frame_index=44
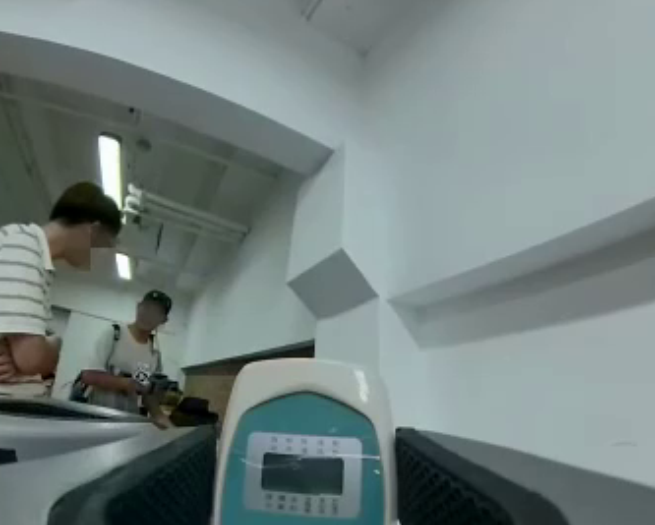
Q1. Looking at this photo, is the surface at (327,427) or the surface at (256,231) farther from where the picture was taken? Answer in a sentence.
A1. The surface at (256,231) is more distant.

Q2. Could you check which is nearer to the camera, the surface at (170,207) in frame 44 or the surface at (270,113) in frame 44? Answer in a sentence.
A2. The surface at (270,113) in frame 44 is nearer the lens.

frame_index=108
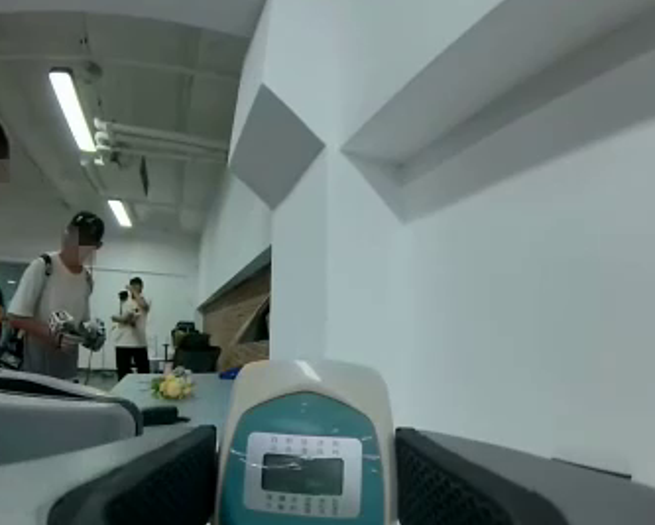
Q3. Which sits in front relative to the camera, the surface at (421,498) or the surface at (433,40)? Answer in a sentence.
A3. It looks like the surface at (421,498) is nearer.

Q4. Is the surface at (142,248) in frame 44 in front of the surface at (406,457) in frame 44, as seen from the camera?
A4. No.

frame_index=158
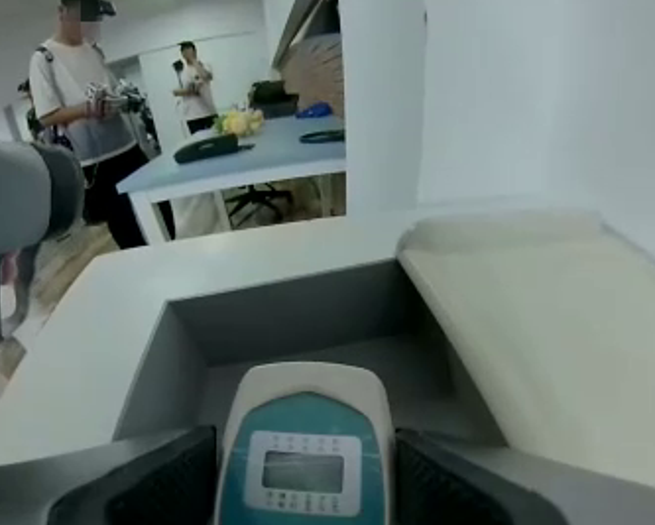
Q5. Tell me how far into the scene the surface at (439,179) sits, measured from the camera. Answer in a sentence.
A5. Its depth is about 35.7 centimetres.

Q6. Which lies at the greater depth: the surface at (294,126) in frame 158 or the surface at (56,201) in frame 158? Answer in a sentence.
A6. The surface at (294,126) in frame 158 is the more distant one.

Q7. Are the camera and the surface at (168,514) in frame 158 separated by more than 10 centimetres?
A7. No.

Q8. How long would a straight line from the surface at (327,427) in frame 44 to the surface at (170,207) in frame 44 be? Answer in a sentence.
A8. I'd say 324.3 centimetres.

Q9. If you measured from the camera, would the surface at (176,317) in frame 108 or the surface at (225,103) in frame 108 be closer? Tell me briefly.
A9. Should be the surface at (225,103) in frame 108.

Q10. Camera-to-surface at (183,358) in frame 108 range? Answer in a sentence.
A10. It's about 241.3 centimetres away.

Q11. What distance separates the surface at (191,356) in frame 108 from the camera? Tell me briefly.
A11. 242.2 centimetres, roughly.

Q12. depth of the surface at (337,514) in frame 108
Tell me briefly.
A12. About 6.8 centimetres.

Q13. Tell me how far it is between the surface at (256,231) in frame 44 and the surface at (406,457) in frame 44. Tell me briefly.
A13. Looks like 296.7 centimetres.

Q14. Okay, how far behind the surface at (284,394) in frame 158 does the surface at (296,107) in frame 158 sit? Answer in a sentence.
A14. It's 221.9 centimetres deeper.

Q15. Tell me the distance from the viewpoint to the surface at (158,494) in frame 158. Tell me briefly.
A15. Approximately 5.2 centimetres.

